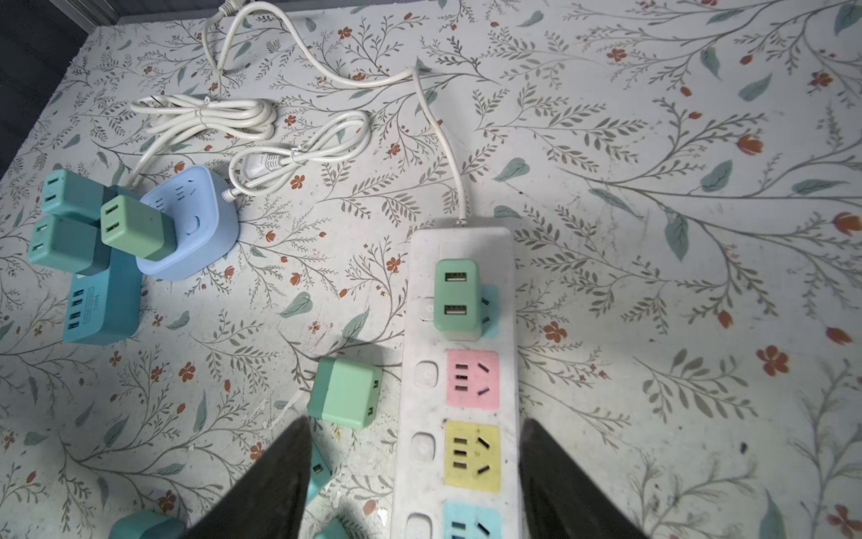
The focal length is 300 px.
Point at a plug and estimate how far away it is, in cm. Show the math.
Location: (456, 272)
Opposite edges: (433, 299), (480, 299)
Apparent size = 480 - 433 = 47 px
Real size ≈ 2.6 cm
Distance = focal length * real size / apparent size = 300 * 2.6 / 47 = 16.6 cm
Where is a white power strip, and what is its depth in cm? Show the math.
Location: (450, 453)
Opposite edges: (402, 383), (517, 383)
Apparent size = 517 - 402 = 115 px
Real size ≈ 7.6 cm
Distance = focal length * real size / apparent size = 300 * 7.6 / 115 = 19.8 cm
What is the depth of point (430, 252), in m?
0.232
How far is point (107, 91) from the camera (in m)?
0.453
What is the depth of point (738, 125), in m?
0.237
